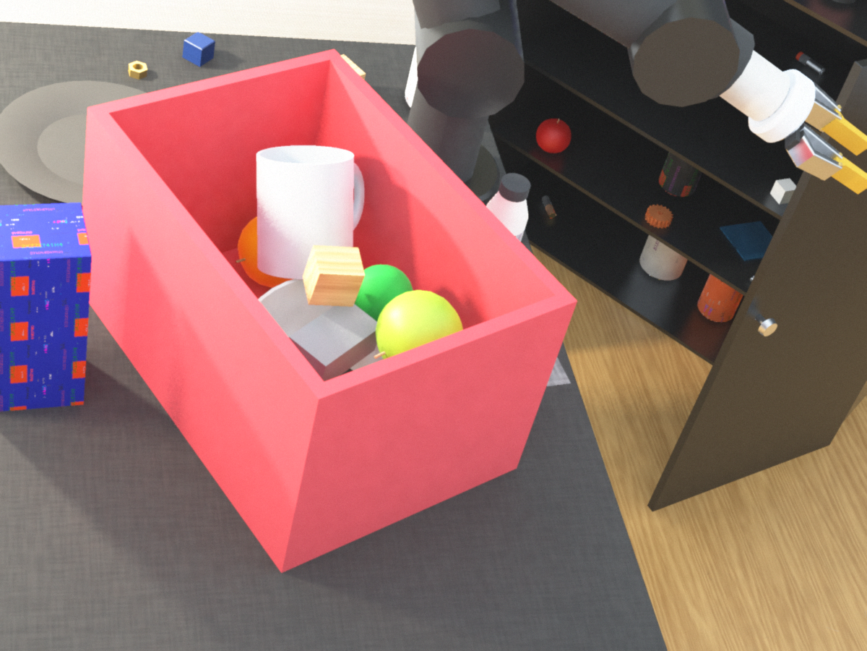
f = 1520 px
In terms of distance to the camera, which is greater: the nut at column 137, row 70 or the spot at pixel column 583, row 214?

spot at pixel column 583, row 214

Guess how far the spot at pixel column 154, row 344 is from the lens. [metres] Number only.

1.37

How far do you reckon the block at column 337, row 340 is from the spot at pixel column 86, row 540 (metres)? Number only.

0.27

